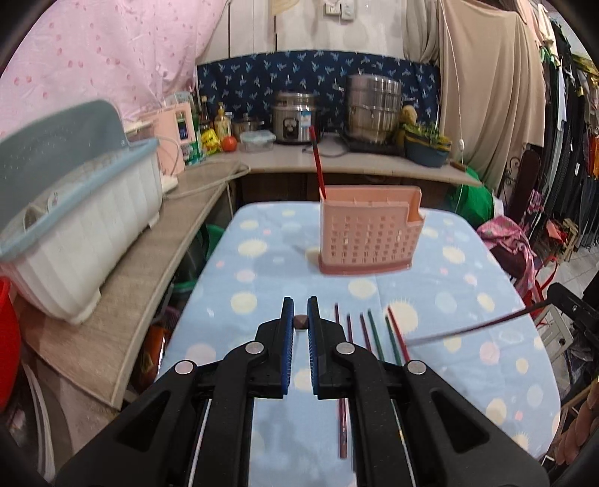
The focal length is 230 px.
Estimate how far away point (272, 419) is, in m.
0.218
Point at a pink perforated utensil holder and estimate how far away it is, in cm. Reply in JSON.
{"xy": [369, 240], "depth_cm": 37.5}
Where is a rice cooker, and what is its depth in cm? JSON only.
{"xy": [294, 118], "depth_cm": 94.3}
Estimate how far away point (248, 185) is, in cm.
94.5
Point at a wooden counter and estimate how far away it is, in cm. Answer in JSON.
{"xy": [157, 285], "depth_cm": 30.6}
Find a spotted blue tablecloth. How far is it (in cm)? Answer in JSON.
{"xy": [468, 300], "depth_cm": 34.1}
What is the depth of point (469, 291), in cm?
35.8
